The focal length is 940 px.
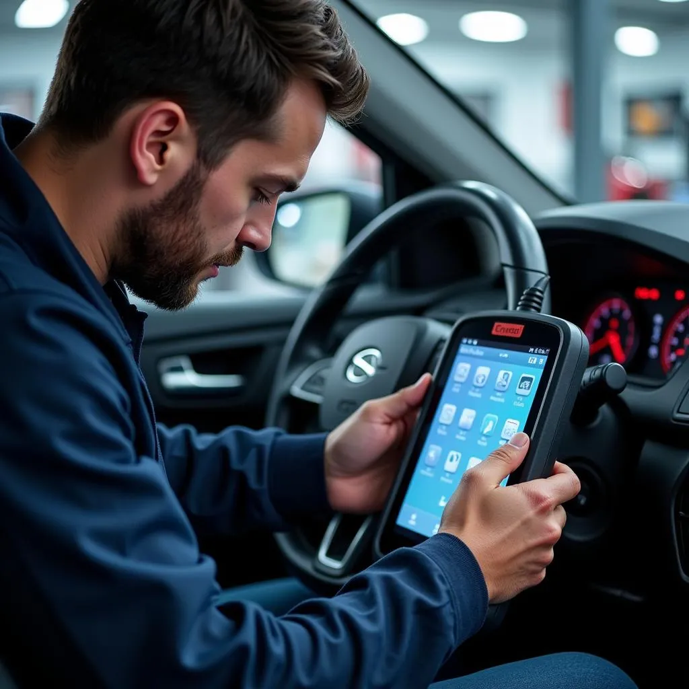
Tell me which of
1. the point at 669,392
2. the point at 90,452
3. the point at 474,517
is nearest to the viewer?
the point at 90,452

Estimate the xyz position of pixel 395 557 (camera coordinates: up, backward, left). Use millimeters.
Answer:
(-175, -770, -42)

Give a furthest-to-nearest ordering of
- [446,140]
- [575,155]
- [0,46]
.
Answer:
1. [0,46]
2. [575,155]
3. [446,140]

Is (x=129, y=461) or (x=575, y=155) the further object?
(x=575, y=155)

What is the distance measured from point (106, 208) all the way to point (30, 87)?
354 inches

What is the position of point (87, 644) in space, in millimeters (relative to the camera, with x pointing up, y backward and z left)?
(-201, -626, 172)

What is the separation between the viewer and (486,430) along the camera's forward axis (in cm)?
94

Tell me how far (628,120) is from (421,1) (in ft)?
9.91

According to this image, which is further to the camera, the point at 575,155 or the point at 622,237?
the point at 575,155

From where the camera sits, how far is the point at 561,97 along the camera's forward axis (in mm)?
10406

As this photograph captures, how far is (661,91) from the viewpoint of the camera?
985 centimetres

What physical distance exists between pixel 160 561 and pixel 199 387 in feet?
3.75

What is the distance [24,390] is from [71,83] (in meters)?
0.31

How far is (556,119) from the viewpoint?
1063 cm

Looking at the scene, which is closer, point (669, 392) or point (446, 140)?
point (669, 392)

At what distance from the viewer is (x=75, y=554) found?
0.62 meters

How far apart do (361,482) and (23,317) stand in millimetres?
550

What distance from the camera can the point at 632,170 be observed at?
814cm

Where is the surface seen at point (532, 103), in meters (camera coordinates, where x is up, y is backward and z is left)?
(2.75, -10.66, -2.14)

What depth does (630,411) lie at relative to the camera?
1.04 metres

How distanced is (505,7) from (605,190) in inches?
225

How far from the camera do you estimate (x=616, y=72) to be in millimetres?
10945

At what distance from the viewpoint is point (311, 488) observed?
1117 mm
